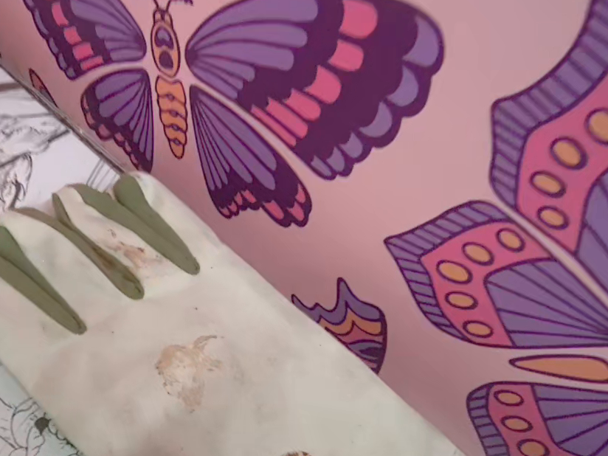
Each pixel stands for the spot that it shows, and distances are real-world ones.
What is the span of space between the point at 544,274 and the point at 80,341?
0.698 feet

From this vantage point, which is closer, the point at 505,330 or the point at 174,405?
the point at 174,405

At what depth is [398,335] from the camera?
305mm

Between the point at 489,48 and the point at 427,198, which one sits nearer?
the point at 489,48

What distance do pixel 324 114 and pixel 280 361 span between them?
12.0 cm

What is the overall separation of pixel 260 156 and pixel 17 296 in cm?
15.9

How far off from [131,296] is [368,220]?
5.15 inches

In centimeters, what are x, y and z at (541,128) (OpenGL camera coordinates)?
(8.4, 3.3, -22.3)

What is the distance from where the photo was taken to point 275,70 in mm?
274

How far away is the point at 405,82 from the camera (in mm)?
242

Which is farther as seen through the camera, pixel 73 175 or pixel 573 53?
pixel 73 175

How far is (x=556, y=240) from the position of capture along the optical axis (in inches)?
9.42

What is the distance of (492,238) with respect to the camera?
25.3cm

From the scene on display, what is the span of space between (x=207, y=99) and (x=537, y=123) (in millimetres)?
172

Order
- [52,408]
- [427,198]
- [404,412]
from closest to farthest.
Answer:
1. [52,408]
2. [427,198]
3. [404,412]

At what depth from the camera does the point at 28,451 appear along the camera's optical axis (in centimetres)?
20.2

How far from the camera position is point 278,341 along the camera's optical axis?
27.4 centimetres

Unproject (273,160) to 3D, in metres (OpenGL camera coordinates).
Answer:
(-0.020, 0.036, -0.301)

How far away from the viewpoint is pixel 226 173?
0.328m

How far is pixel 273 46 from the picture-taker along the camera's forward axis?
0.268 meters

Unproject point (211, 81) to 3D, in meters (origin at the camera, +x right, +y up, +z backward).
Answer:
(-0.057, 0.080, -0.302)

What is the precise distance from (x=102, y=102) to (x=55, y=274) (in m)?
0.175

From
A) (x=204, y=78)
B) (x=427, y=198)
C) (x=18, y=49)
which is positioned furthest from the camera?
(x=18, y=49)
